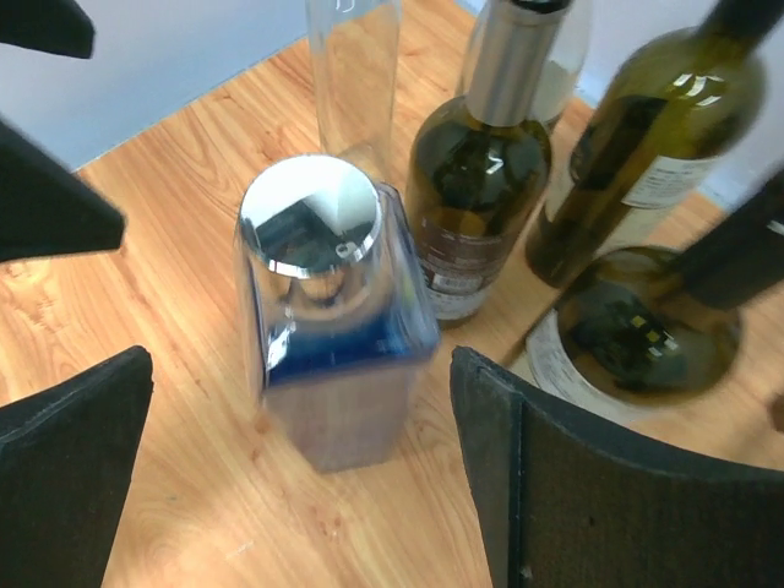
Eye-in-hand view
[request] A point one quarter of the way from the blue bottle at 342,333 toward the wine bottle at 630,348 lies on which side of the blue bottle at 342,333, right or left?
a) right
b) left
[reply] a) right
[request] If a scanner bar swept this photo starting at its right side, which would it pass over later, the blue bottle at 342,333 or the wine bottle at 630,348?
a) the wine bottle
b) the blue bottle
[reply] b) the blue bottle
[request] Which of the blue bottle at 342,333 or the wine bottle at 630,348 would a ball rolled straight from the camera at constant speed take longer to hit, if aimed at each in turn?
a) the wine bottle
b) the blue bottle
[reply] a) the wine bottle
